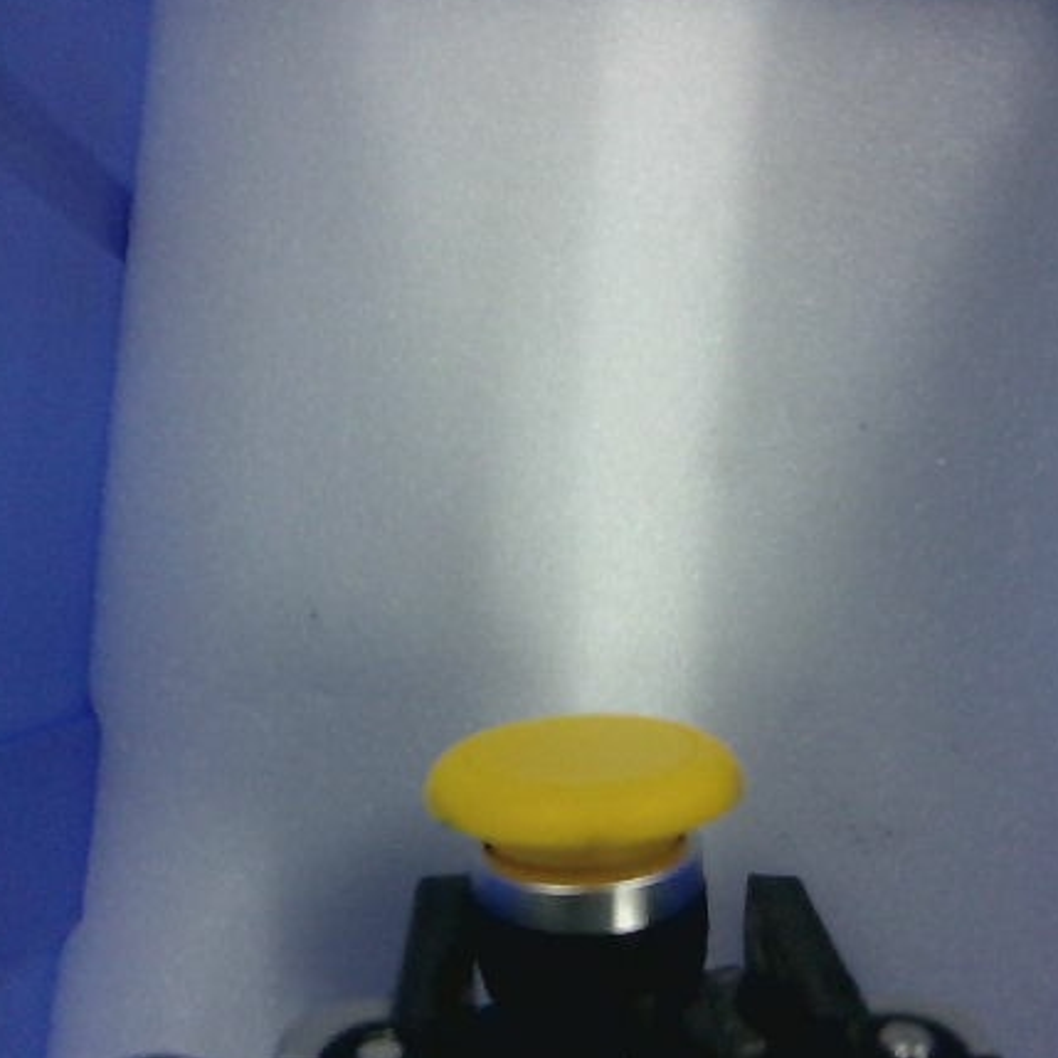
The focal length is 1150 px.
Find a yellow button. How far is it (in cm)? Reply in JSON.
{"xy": [565, 795], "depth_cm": 13.6}
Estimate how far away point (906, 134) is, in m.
0.189
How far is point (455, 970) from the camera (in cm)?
13.2
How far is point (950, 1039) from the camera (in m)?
0.111
